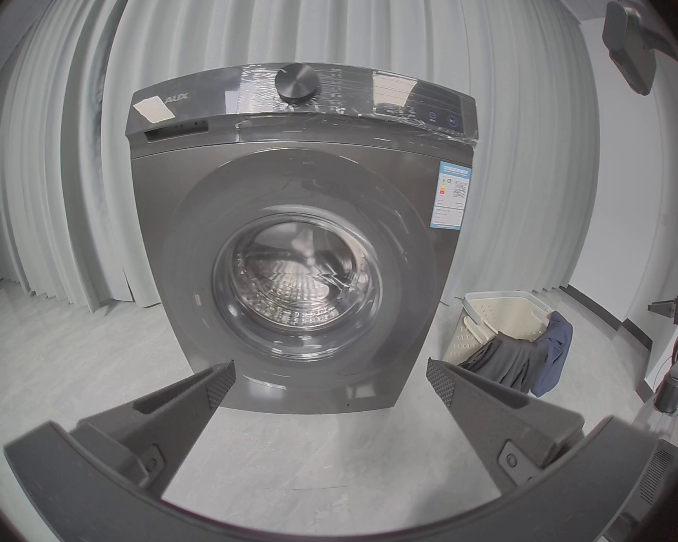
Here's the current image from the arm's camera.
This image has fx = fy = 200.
Please determine how far apart the spot at [496, 196] and the spot at [472, 143] are.
Options: 372.0 centimeters | 95.3 centimeters | 150.0 centimeters | 236.2 centimeters
95.3 centimeters
Please determine how far apart the spot at [333, 240] and the spot at [369, 104] are.
Options: 44.7 centimeters | 95.5 centimeters | 20.9 centimeters
20.9 centimeters
Please determine how far apart the spot at [421, 433] and the spot at [459, 139] are.
Options: 161.0 centimeters | 110.8 centimeters | 76.3 centimeters
76.3 centimeters
